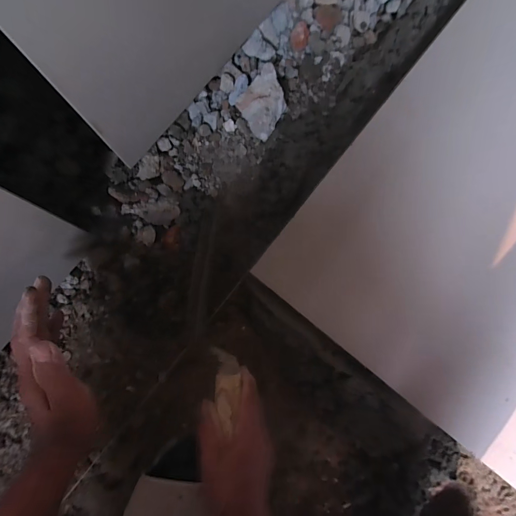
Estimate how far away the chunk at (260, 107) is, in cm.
42.9
